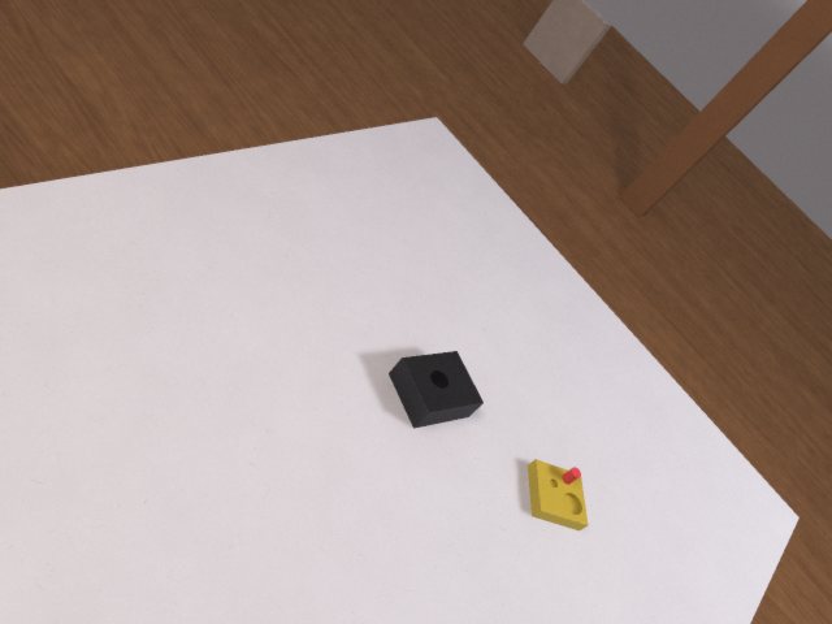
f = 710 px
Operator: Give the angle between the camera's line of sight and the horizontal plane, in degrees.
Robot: 41
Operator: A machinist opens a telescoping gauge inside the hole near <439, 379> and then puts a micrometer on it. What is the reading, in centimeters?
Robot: 2.2
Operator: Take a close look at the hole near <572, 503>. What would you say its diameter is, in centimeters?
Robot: 2.4
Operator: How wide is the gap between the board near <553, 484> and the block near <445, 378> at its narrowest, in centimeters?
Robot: 8.2
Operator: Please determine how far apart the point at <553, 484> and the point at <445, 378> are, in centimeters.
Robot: 16.0
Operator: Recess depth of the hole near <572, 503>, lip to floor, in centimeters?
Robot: 0.6
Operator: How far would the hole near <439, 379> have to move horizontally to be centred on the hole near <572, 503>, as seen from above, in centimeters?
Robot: 19.0
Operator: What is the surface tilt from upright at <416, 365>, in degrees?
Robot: 90
